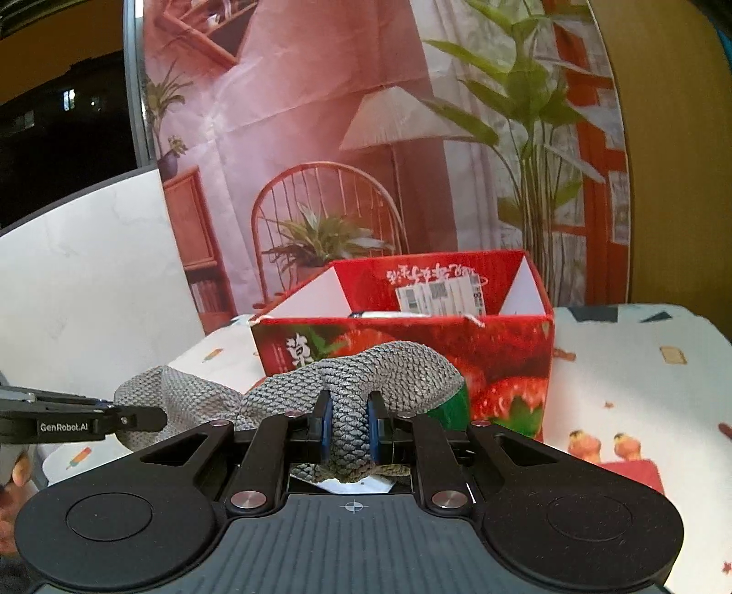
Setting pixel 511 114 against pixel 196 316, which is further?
pixel 196 316

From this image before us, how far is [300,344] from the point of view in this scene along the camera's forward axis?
0.36 meters

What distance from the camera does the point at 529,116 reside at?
0.51m

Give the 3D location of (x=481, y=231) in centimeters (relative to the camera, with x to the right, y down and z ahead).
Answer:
(27.2, -18.7, 66.2)

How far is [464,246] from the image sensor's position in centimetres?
69.1

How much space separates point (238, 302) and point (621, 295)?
1.02 metres

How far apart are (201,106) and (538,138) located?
33.82 inches

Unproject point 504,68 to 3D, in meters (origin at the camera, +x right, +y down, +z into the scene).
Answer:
(0.303, -0.496, 0.484)

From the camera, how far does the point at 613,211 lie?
515mm

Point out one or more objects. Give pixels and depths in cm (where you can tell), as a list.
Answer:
- green pouch [460,402]
- red strawberry box [503,347]: 27.7 cm
- grey cloth [389,370]: 13.6 cm

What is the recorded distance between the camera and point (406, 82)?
574 mm

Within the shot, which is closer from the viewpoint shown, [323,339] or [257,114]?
[323,339]

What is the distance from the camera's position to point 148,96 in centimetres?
81.5

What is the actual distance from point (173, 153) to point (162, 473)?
3.635 ft

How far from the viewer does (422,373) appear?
0.453 ft

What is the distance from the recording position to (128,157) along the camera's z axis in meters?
1.13

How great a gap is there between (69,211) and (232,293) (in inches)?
29.79

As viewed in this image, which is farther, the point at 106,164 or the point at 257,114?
the point at 106,164
